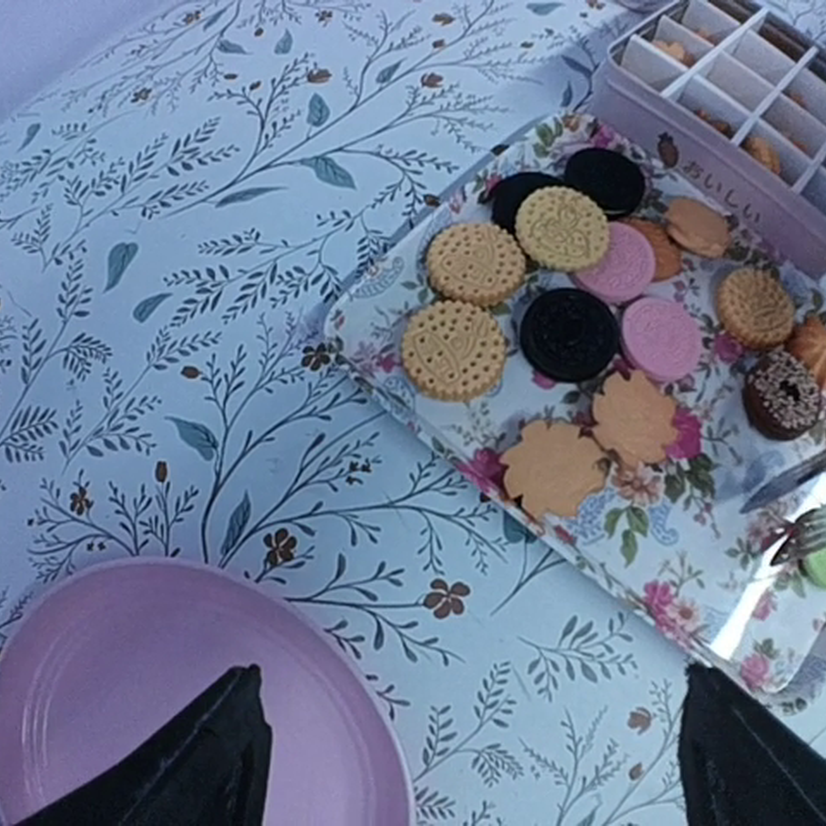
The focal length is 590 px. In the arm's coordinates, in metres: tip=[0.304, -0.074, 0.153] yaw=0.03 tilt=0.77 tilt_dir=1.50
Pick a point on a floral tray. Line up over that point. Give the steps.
Floral tray: at (666, 541)
Spot straight below the gripper: (443, 638)
Error right in the picture ≈ 0.101 m
Error up in the picture ≈ 0.041 m
Picture right, in the arm's axes = (cos(yaw), sin(yaw)) = (cos(0.03), sin(0.03)) = (1.000, 0.030)
Picture up, in the arm's axes = (-sin(yaw), cos(yaw)) = (-0.030, 1.000)
Move = error right × picture right + error up × picture up = 0.101 × (1.000, 0.030) + 0.041 × (-0.030, 1.000) = (0.100, 0.044) m
New position = tip + move = (0.304, -0.074) + (0.100, 0.044) = (0.404, -0.030) m
Distance to move = √(0.100² + 0.044²) = 0.109 m
Lined up before the move (within 0.02 m)? 0.109 ≥ 0.02, so no
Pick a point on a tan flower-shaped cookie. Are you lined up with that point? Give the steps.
Tan flower-shaped cookie: at (554, 465)
Spot straight below the gripper: (443, 638)
Error right in the picture ≈ 0.046 m
Error up in the picture ≈ 0.074 m
Picture right, in the arm's axes = (cos(yaw), sin(yaw)) = (cos(0.03), sin(0.03)) = (1.000, 0.030)
Picture up, in the arm's axes = (-sin(yaw), cos(yaw)) = (-0.030, 1.000)
Move = error right × picture right + error up × picture up = 0.046 × (1.000, 0.030) + 0.074 × (-0.030, 1.000) = (0.044, 0.075) m
New position = tip + move = (0.304, -0.074) + (0.044, 0.075) = (0.348, 0.001) m
Distance to move = √(0.044² + 0.075²) = 0.087 m
Lined up (within 0.02 m)? 0.087 ≥ 0.02, so no
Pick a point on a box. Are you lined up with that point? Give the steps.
Box: at (742, 78)
Spot straight below the gripper: (443, 638)
Error right in the picture ≈ 0.182 m
Error up in the picture ≈ 0.313 m
Picture right, in the arm's axes = (cos(yaw), sin(yaw)) = (cos(0.03), sin(0.03)) = (1.000, 0.030)
Picture up, in the arm's axes = (-sin(yaw), cos(yaw)) = (-0.030, 1.000)
Move = error right × picture right + error up × picture up = 0.182 × (1.000, 0.030) + 0.313 × (-0.030, 1.000) = (0.173, 0.318) m
New position = tip + move = (0.304, -0.074) + (0.173, 0.318) = (0.477, 0.244) m
Distance to move = √(0.173² + 0.318²) = 0.362 m
Lined up (within 0.02 m)? 0.362 ≥ 0.02, so no
